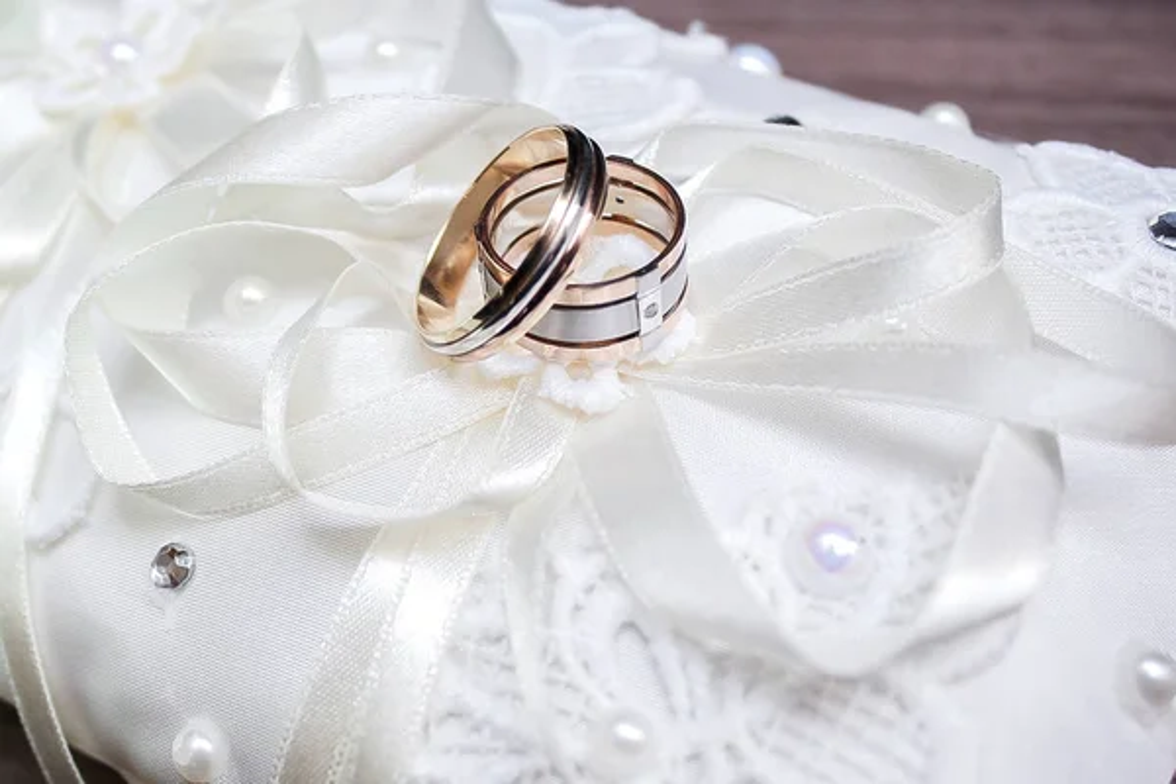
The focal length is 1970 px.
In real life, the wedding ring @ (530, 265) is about 2 cm long.
